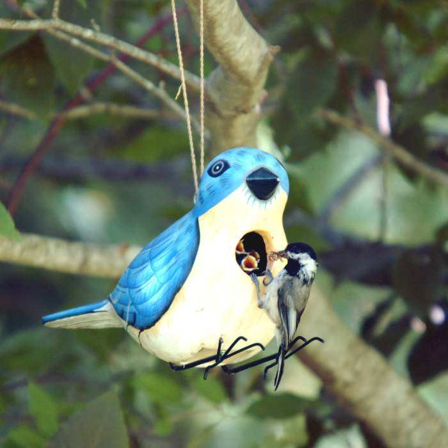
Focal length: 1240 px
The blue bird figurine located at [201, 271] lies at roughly 0.962m from the camera.
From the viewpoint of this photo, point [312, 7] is 1.437m away.
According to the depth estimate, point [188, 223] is 0.986m from the camera.
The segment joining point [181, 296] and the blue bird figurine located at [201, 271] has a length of 0.026m.
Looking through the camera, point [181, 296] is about 0.964m away.
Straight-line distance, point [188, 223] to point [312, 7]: 0.533m.
